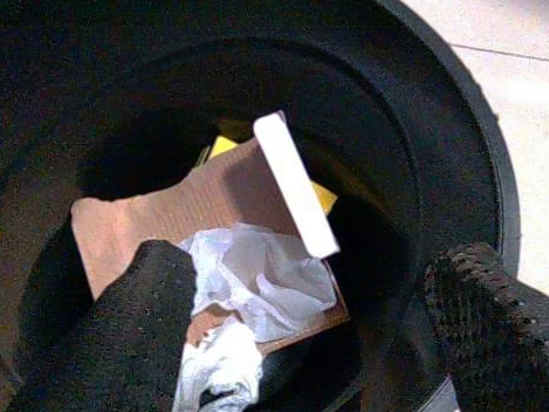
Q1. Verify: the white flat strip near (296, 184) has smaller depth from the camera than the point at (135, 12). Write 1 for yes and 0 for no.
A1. 0

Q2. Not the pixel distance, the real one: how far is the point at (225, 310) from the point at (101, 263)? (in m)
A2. approximately 0.085 m

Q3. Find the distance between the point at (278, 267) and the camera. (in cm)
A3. approximately 30.2 cm

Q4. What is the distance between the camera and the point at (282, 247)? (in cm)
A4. approximately 30.4 cm

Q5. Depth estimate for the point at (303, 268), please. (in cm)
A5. approximately 29.8 cm

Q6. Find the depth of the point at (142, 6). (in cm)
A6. approximately 23.8 cm

